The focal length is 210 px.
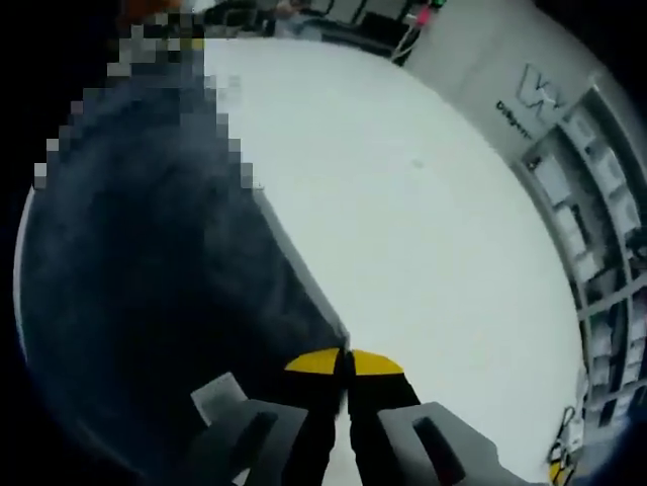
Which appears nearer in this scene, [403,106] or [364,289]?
[364,289]

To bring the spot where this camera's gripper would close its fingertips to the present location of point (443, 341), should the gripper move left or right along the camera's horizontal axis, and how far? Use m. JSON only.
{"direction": "right", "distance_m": 0.073}

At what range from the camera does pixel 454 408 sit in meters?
0.12

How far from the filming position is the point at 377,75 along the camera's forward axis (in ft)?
1.35

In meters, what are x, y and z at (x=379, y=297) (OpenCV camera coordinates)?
(0.029, 0.031, 0.143)

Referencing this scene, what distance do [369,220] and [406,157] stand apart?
127 mm

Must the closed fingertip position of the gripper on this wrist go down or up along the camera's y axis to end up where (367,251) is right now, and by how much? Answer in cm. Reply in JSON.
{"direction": "up", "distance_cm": 5.6}

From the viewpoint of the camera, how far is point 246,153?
0.513 ft

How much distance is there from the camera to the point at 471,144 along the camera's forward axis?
15.60 inches

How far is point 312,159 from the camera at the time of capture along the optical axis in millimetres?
179

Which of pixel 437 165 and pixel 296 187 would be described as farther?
pixel 437 165

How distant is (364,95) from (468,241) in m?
0.29

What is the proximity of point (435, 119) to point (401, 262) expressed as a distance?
1.305 feet

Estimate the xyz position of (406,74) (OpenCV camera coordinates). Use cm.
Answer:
(27.0, -68.3, 58.0)

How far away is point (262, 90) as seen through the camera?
8.41 inches

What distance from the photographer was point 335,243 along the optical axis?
149mm

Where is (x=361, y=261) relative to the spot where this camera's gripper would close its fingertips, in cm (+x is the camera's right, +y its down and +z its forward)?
(0.6, -4.9, 2.2)

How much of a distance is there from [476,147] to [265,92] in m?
0.49

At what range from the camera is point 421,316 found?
0.482ft

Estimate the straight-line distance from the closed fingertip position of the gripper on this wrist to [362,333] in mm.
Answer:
6

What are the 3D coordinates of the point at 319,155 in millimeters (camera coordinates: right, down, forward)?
(-15, -90, 184)

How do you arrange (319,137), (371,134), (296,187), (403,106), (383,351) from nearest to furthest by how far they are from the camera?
1. (383,351)
2. (296,187)
3. (319,137)
4. (371,134)
5. (403,106)

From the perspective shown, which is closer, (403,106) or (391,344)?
(391,344)

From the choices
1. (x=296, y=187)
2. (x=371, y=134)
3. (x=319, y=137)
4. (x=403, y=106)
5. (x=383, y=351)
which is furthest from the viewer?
(x=403, y=106)

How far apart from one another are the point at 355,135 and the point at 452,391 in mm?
273

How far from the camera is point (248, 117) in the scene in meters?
0.18

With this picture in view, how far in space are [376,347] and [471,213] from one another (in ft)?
0.72
